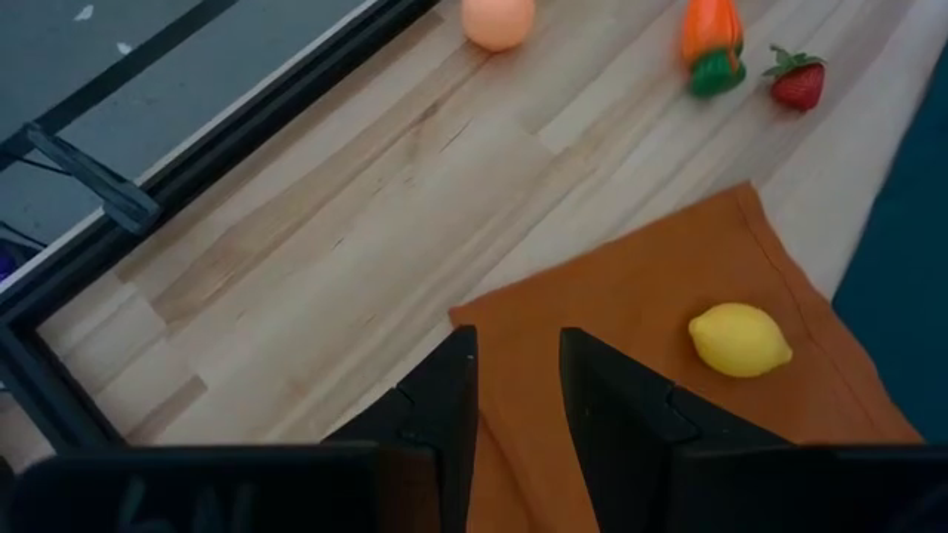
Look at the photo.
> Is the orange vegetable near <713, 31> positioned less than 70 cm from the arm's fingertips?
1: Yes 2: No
1
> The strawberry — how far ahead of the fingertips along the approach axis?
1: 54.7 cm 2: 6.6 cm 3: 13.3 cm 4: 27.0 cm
4
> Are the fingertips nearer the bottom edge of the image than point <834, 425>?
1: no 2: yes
1
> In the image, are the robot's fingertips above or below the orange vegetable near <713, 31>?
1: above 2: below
2
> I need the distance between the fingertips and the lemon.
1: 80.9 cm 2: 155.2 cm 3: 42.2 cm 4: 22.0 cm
4
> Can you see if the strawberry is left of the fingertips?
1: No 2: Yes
1
